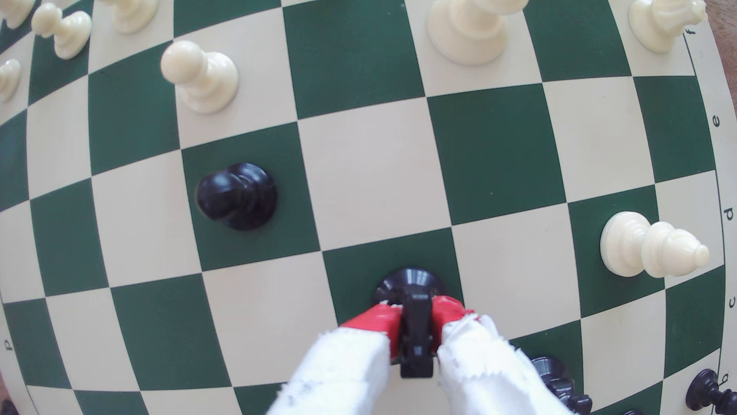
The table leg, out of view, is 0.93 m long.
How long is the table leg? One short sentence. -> The table leg is 0.93 m long.
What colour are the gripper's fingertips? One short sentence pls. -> The fingertips are red.
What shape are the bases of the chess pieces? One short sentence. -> The bases are round.
The dark green square located at x=350, y=279 is how far from the camera, in cm? Leave out the unit. -> 13.2
Can you tell how far the spot at pixel x=62, y=284 is from the camera, in cm? Leave out the unit. -> 12.7
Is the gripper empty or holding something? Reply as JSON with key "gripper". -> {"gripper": "holding something"}
